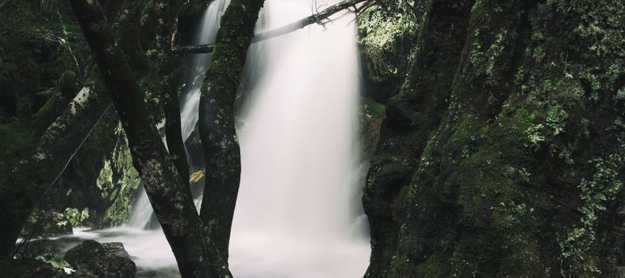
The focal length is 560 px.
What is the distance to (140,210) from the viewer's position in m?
15.4

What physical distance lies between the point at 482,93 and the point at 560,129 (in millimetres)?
542

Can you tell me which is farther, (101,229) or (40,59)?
(101,229)

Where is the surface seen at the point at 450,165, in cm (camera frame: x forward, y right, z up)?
(297, 73, -14)

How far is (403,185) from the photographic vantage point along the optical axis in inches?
140

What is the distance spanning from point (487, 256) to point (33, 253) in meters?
5.60

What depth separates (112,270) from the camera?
9148 mm

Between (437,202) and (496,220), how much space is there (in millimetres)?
376

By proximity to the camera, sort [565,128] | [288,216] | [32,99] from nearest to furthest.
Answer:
1. [565,128]
2. [32,99]
3. [288,216]

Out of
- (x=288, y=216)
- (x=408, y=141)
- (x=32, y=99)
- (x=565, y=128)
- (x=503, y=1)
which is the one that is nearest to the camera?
(x=565, y=128)

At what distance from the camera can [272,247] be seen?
503 inches

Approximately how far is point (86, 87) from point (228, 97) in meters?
1.67

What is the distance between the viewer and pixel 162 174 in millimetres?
3611

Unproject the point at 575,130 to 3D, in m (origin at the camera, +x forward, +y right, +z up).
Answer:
(2.62, 1.23, 0.04)

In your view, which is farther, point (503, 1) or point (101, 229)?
point (101, 229)

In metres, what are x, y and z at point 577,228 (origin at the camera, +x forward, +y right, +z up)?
(2.57, 1.22, -0.41)

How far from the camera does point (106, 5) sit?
7312mm

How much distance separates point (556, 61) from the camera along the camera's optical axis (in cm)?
277

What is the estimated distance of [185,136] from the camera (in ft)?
52.3

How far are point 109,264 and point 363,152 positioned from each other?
7173mm

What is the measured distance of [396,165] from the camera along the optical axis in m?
3.62

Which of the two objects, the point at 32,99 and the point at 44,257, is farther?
the point at 32,99

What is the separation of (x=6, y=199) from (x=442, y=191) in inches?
150
